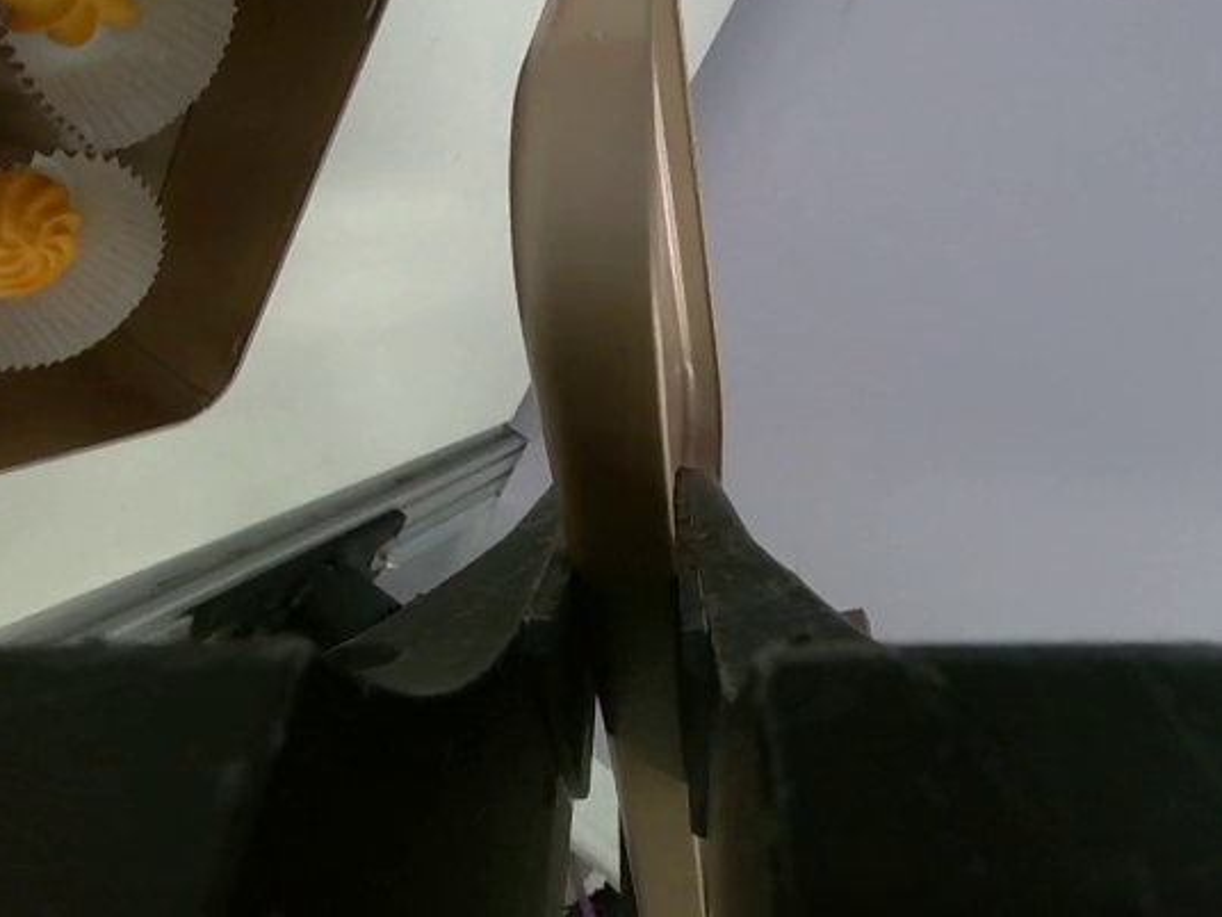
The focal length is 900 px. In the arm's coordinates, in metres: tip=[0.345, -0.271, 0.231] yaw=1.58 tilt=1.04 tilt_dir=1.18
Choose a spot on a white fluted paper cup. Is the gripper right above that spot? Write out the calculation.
White fluted paper cup: at (37, 329)
Where the gripper would land: left of the image
Gap right in the image ≈ -0.042 m (measured parallel to the ground, though from here the point appears right of the landing spot)
Gap up in the image ≈ -0.109 m
Image right, in the arm's axes = (cos(yaw), sin(yaw)) = (cos(1.58), sin(1.58)) = (-0.009, 1.000)
Image up, in the arm's axes = (-sin(yaw), cos(yaw)) = (-1.000, -0.009)
Move = gap right × image right + gap up × image up = -0.042 × (-0.009, 1.000) + (-0.109) × (-1.000, -0.009) = (0.109, -0.041) m
Target = tip + move = (0.345, -0.271) + (0.109, -0.041) = (0.454, -0.312) m
Length of the move = √(0.109² + (-0.041)²) = 0.116 m
Lined up (within 0.02 m)? 0.116 ≥ 0.02, so no
